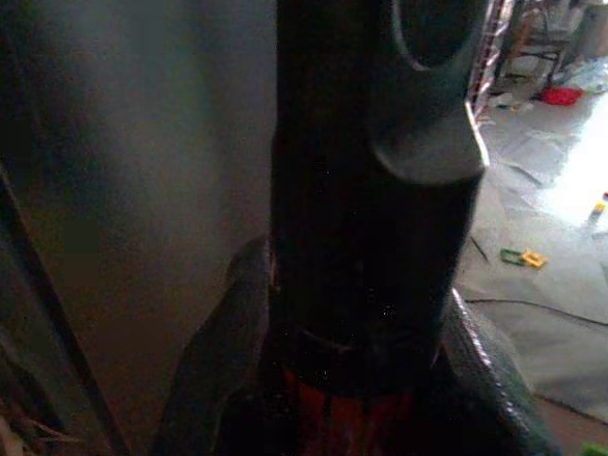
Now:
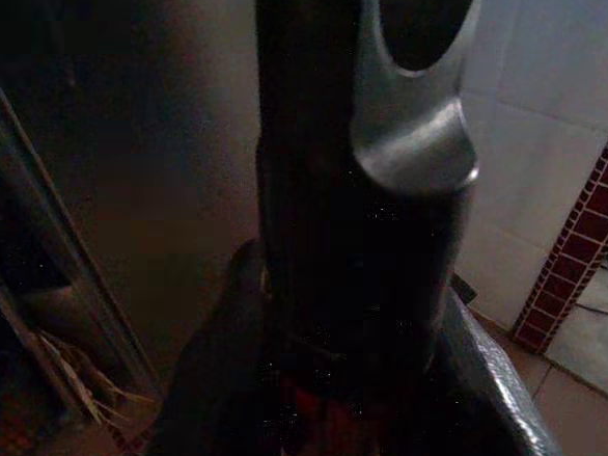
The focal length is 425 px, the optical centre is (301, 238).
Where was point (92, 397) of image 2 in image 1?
[24, 447]
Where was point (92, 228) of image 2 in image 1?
[59, 272]
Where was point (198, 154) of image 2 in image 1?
[135, 210]
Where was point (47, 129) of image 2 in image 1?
[32, 200]
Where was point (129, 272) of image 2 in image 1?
[84, 307]
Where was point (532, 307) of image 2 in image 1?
hidden
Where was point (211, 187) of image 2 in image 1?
[144, 235]
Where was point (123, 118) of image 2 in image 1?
[84, 189]
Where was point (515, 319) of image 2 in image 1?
hidden
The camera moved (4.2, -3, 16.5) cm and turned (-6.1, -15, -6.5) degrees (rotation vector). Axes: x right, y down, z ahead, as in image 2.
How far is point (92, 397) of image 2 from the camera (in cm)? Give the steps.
Same point in image 1: (24, 447)
Lens distortion: small
Without the rotation = (24, 447) rotated by (6.1, 15, 6.5) degrees = (154, 351)
Parallax in x = 154 - 92 = 62 px
Pixels from centre = 154 - 301 = -147 px
Depth = (focal length × move right - pixels from centre × move ahead) / parallax = (425 × 4.2 - (-147) × 16.5) / 62 = (1785 - (-2425.5)) / 62 = 4210.5 / 62 = 67.9 cm
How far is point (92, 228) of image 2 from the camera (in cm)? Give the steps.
Same point in image 1: (59, 272)
Lens distortion: small
Without the rotation = (59, 272) rotated by (6.1, 15, 6.5) degrees = (190, 206)
Parallax in x = 190 - 92 = 98 px
Pixels from centre = 190 - 301 = -111 px
Depth = (focal length × move right - pixels from centre × move ahead) / parallax = (425 × 4.2 - (-111) × 16.5) / 98 = (1785 - (-1831.5)) / 98 = 3616.5 / 98 = 36.9 cm
